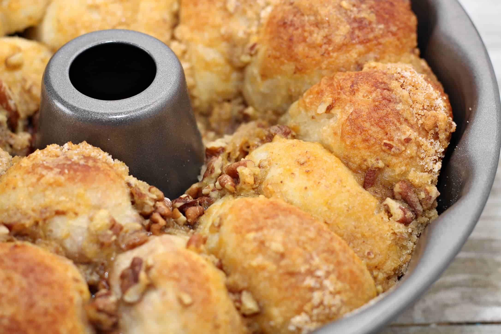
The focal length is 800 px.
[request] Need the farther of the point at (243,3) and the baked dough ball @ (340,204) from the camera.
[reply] the point at (243,3)
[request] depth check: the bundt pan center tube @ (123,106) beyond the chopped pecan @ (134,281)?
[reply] yes
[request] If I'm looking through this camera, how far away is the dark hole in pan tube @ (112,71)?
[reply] 29.0 centimetres
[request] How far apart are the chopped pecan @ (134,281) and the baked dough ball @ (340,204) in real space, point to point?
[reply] 7.0 centimetres
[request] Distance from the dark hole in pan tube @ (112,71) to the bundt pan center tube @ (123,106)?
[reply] 3.3 centimetres
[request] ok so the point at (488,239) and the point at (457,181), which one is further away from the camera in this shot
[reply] the point at (488,239)
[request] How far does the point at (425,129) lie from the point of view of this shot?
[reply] 26.5 centimetres
